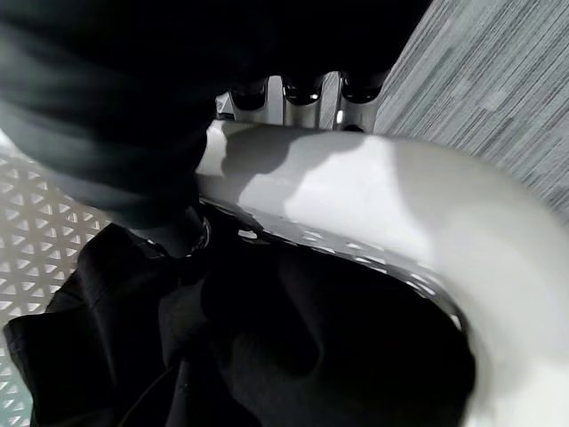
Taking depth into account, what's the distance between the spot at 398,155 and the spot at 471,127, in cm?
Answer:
It's about 82.2cm.
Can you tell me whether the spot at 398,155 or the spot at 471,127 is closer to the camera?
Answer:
It's the spot at 398,155.
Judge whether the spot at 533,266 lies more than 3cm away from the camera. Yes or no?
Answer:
Yes
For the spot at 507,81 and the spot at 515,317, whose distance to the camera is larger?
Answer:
It would be the spot at 507,81.
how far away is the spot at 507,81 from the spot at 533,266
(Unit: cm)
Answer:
Approximately 85.5cm.
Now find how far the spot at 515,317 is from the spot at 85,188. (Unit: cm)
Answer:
Roughly 10.6cm in a straight line.
